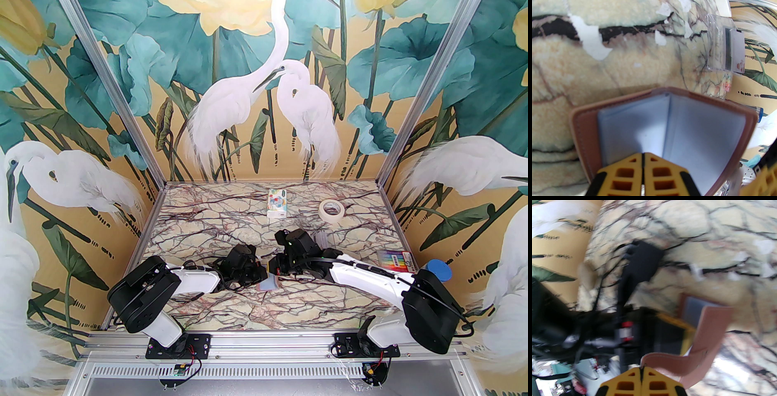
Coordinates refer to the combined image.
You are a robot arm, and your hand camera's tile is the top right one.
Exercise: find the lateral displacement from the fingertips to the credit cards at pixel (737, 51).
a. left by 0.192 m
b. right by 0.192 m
b
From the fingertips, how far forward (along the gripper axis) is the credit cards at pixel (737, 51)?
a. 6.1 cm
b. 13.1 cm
b
